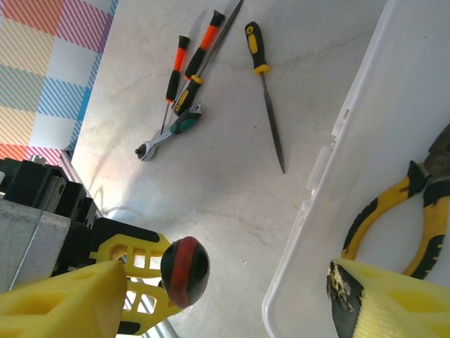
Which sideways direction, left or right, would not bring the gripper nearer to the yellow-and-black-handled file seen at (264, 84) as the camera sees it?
left
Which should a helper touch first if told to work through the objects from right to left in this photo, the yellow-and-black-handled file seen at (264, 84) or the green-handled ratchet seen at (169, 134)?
the yellow-and-black-handled file
